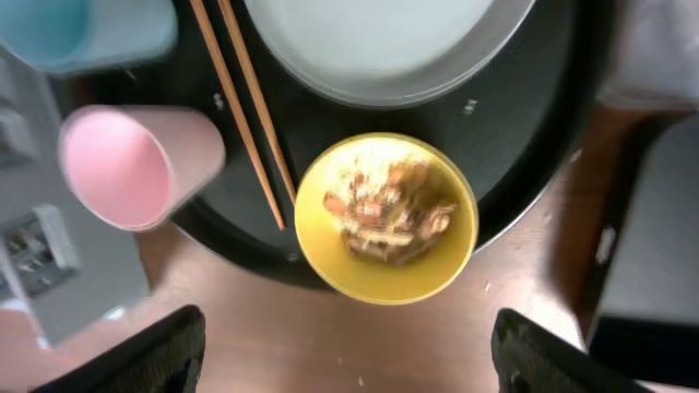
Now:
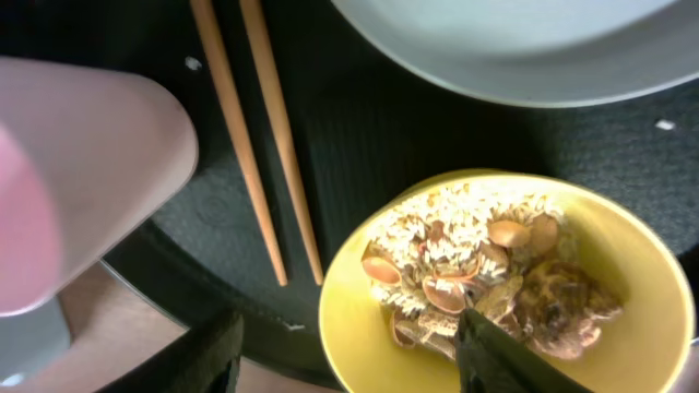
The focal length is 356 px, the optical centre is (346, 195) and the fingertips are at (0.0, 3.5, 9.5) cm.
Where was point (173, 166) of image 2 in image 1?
[212, 158]
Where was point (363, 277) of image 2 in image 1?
[326, 213]
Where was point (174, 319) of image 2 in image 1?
[221, 258]
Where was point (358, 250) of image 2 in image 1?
[320, 196]
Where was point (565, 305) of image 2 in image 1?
[424, 206]
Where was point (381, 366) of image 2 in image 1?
[344, 265]
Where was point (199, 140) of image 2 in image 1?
[225, 144]
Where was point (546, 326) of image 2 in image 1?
[414, 220]
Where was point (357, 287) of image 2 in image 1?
[320, 217]
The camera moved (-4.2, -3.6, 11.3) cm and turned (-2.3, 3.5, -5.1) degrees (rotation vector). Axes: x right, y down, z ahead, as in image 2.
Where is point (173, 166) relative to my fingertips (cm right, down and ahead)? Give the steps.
Same point in image 1: (212, 158)
Lens distortion: small
Corrected for the turn = (212, 158) rotated by (2.3, -3.5, 5.1) degrees = (190, 129)
Disparity in y = 129 - 166 = -37 px
Pixels from centre = 129 - 195 = -66 px
Depth = (focal length * move down - pixels from centre * move ahead) / disparity = (356 * (-3.6) - (-66) * 11.3) / (-37) = (-1281.6 - (-745.8)) / (-37) = -535.8 / (-37) = 14.5 cm
Right of the camera = (x - centre x) * depth / focal length = (173 - 346) * 14.5 / 356 = -7.0 cm
Down from the camera = (y - centre y) * depth / focal length = (166 - 195) * 14.5 / 356 = -1.2 cm
Offset = (right, down, depth) - fingertips = (-7.0, -1.2, 14.5) - (0.0, 3.5, 9.5) = (-7.0, -4.7, 5.0) cm
Would the fingertips close on that exact spot? no
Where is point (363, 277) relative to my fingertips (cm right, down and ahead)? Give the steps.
Same point in image 1: (326, 213)
Lens distortion: small
Corrected for the turn = (326, 213) rotated by (2.3, -3.5, 5.1) degrees = (303, 196)
Disparity in y = 196 - 277 = -81 px
Pixels from centre = 196 - 195 = 1 px
Depth = (focal length * move down - pixels from centre * move ahead) / disparity = (356 * (-3.6) - 1 * 11.3) / (-81) = (-1281.6 - 11.3) / (-81) = -1292.9 / (-81) = 16.0 cm
Right of the camera = (x - centre x) * depth / focal length = (363 - 346) * 16.0 / 356 = 0.8 cm
Down from the camera = (y - centre y) * depth / focal length = (277 - 195) * 16.0 / 356 = 3.7 cm
Offset = (right, down, depth) - fingertips = (0.8, 3.7, 16.0) - (0.0, 3.5, 9.5) = (0.8, 0.2, 6.5) cm
Would the fingertips close on that exact spot? no
